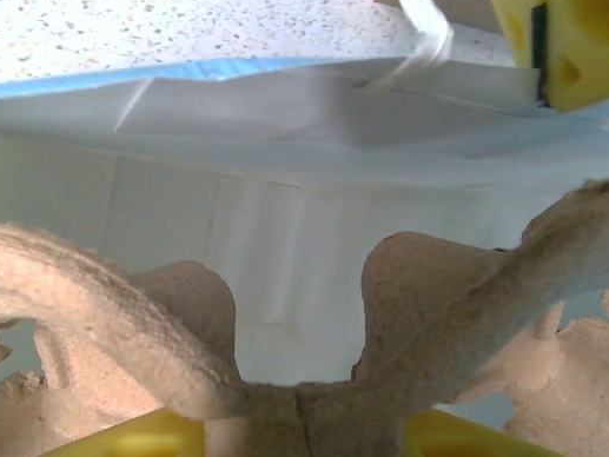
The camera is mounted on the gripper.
Question: Let me know the depth of pixel (322, 404). (Unit: cm) Format: JSON
Answer: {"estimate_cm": 6.3}

Question: Nearer to camera: pixel (124, 47), or pixel (401, 34)? Format: JSON
Answer: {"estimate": "pixel (124, 47)"}

Question: Report the point-to-point distance between pixel (172, 34) and pixel (151, 381). (Unit: cm) Format: JSON
Answer: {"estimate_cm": 29.0}

Question: Please report the distance between the lens and pixel (313, 209). (Unit: cm) Format: JSON
Answer: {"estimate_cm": 33.0}

